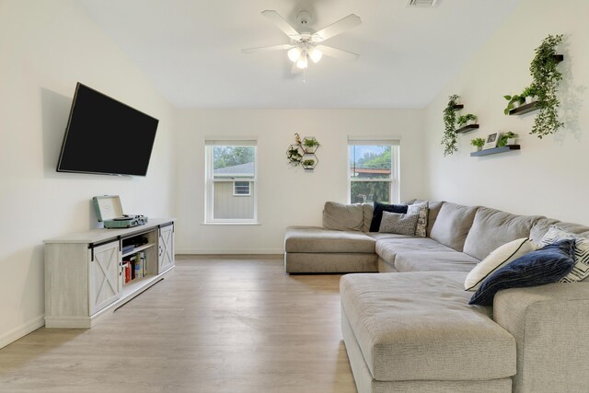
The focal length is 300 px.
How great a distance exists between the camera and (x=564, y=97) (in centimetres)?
227

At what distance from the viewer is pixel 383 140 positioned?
16.3 ft

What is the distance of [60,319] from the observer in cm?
234

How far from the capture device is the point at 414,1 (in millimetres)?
2689

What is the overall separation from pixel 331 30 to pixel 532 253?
2.14m

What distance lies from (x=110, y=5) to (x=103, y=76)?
68 centimetres

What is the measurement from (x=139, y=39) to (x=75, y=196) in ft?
5.94

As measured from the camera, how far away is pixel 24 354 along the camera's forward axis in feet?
6.44

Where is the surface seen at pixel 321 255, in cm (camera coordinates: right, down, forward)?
(35, 76, 387)

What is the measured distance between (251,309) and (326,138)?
123 inches

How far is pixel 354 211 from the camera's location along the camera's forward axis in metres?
4.61

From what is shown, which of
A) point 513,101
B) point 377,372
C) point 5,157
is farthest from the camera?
point 513,101

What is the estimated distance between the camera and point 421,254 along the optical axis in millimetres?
2898

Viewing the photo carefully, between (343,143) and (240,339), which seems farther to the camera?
(343,143)

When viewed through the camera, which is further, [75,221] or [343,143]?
[343,143]

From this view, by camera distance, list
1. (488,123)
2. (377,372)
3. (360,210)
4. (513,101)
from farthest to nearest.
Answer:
(360,210) > (488,123) > (513,101) > (377,372)

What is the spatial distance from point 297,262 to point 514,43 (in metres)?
3.24

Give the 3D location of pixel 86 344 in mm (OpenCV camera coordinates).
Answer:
(-1458, 1041, 2094)

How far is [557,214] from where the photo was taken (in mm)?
2381

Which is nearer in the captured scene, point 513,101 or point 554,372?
point 554,372

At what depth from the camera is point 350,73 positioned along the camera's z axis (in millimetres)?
3932

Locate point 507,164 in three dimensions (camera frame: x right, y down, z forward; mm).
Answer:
(2123, -321, 2969)

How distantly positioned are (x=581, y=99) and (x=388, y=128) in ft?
9.44
